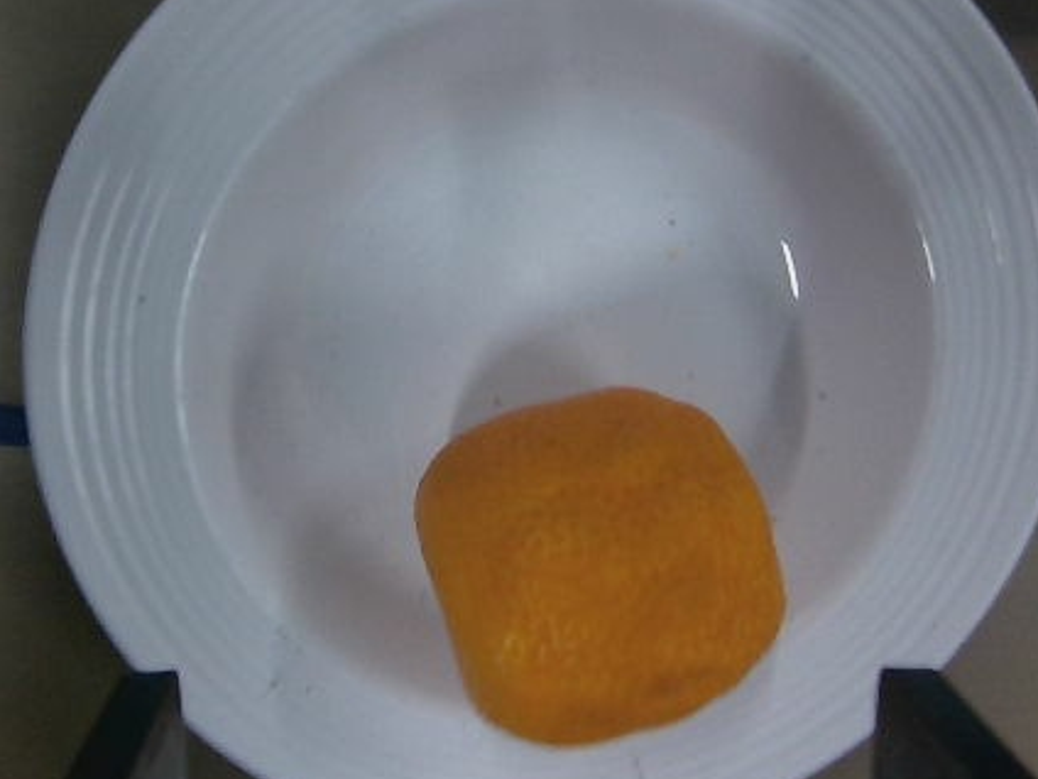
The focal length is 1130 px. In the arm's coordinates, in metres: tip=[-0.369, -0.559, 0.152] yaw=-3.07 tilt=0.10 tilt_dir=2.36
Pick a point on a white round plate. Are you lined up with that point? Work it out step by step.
White round plate: at (547, 109)
Where the gripper would land: (458, 478)
Error right in the picture ≈ 0.026 m
Error up in the picture ≈ 0.079 m
Picture right, in the arm's axes = (cos(yaw), sin(yaw)) = (cos(-3.07), sin(-3.07)) = (-0.997, -0.072)
Picture up, in the arm's axes = (-sin(yaw), cos(yaw)) = (0.072, -0.997)
Move = error right · picture right + error up · picture up = 0.026 · (-0.997, -0.072) + 0.079 · (0.072, -0.997) = (-0.020, -0.081) m
Goal = tip + move = (-0.369, -0.559) + (-0.020, -0.081) = (-0.389, -0.640) m
Length of the move = √((-0.020)² + (-0.081)²) = 0.083 m
Lined up (within 0.02 m)? 0.083 ≥ 0.02, so no
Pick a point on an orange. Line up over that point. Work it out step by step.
Orange: at (596, 530)
Where the gripper would land: (458, 478)
Error right in the picture ≈ 0.026 m
Error up in the picture ≈ -0.005 m
Picture right, in the arm's axes = (cos(yaw), sin(yaw)) = (cos(-3.07), sin(-3.07)) = (-0.997, -0.072)
Picture up, in the arm's axes = (-sin(yaw), cos(yaw)) = (0.072, -0.997)
Move = error right · picture right + error up · picture up = 0.026 · (-0.997, -0.072) + (-0.005) · (0.072, -0.997) = (-0.026, 0.003) m
Goal = tip + move = (-0.369, -0.559) + (-0.026, 0.003) = (-0.395, -0.556) m
Length of the move = √((-0.026)² + 0.003²) = 0.026 m
Lined up before moving (within 0.02 m)? 0.026 ≥ 0.02, so no
